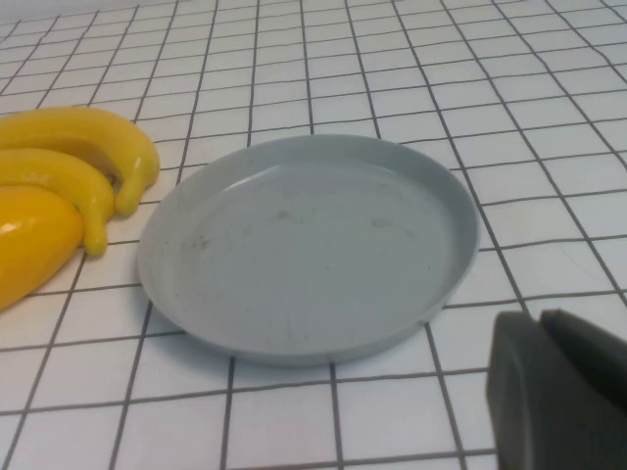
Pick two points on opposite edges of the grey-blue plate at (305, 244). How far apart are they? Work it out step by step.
Real size ~ 18.8 cm
Opposite edges: (138, 250), (476, 250)
Size in the image = 476 - 138 = 338 px
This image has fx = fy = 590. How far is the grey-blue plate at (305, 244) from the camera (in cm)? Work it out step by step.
Depth = focal length * real size / size in the image = 590 * 18.8 / 338 = 32.8 cm
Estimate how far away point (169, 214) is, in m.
0.37
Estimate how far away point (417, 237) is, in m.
0.35
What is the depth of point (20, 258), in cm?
32.8
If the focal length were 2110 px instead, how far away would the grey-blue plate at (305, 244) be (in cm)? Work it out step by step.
Depth = focal length * real size / size in the image = 2110 * 18.8 / 338 = 117.4 cm
